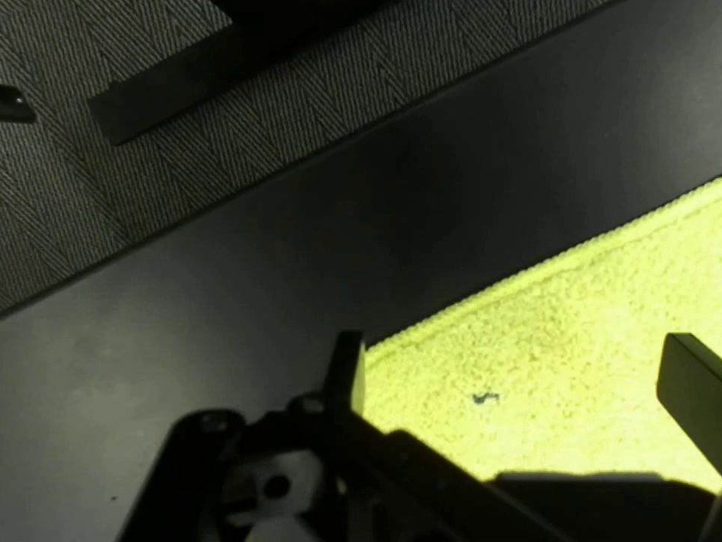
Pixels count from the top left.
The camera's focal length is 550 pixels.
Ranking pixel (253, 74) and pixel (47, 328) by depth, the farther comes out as pixel (253, 74).
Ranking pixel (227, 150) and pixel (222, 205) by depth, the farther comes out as pixel (227, 150).
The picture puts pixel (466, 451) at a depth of 19.7 cm.
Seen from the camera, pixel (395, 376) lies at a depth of 19.1 cm.
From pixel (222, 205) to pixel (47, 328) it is 7.3 cm.
